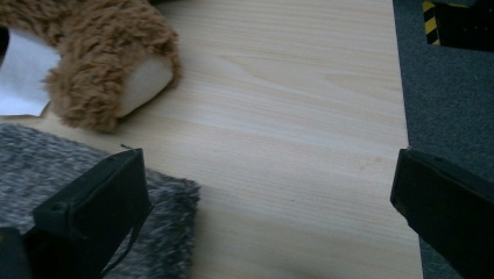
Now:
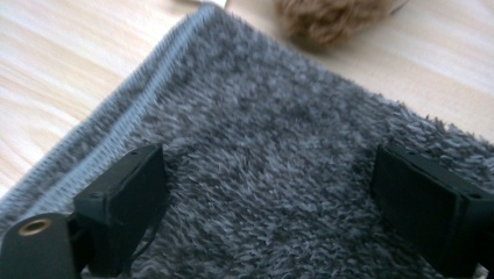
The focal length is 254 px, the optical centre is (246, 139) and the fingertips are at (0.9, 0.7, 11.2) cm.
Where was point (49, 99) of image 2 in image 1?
out of view
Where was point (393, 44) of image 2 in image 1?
[174, 112]
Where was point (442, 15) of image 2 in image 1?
[211, 82]
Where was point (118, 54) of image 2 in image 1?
out of view
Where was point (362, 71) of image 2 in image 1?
[145, 137]
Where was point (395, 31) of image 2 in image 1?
[177, 102]
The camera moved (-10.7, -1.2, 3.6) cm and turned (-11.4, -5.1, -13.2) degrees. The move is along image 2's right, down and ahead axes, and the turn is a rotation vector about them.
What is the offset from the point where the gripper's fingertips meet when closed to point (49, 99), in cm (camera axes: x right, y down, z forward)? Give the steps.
Same point in image 1: out of view, so can't triangulate
Estimated depth ≈ 12.5 cm
Right of the camera = (x - centre x) · depth / focal length = (49 - 246) · 12.5 / 254 = -9.7 cm
Down from the camera = (y - centre y) · depth / focal length = (99 - 139) · 12.5 / 254 = -2.0 cm
From the fingertips = (right, down, depth) - fingertips = (-9.7, -2.0, 12.5) - (0.9, 0.7, 11.2) = (-10.6, -2.7, 1.3) cm
Between the fingers? no
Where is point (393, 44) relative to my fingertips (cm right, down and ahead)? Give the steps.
Same point in image 1: (174, 112)
Lens distortion: small
Corrected for the turn = (174, 112) rotated by (11.4, 5.1, 13.2) degrees = (209, 47)
Parallax in x = 209 - 393 = -184 px
Pixels from centre = 209 - 246 = -37 px
Depth = (focal length · move right - pixels from centre · move ahead) / parallax = (254 · (-10.7) - (-37) · 3.6) / (-184) = (-2717.8 - (-133.2)) / (-184) = -2584.6 / (-184) = 14.0 cm
Right of the camera = (x - centre x) · depth / focal length = (393 - 246) · 14.0 / 254 = 8.1 cm
Down from the camera = (y - centre y) · depth / focal length = (44 - 139) · 14.0 / 254 = -5.2 cm
From the fingertips = (right, down, depth) - fingertips = (8.1, -5.2, 14.0) - (0.9, 0.7, 11.2) = (7.2, -5.9, 2.8) cm
Between the fingers? no
